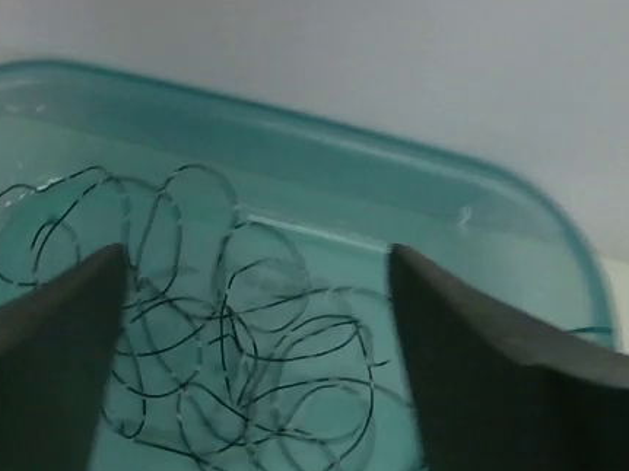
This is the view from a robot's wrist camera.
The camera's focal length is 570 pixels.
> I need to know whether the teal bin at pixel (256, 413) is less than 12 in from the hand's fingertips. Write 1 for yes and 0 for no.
1
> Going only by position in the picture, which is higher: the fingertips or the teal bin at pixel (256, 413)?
the fingertips
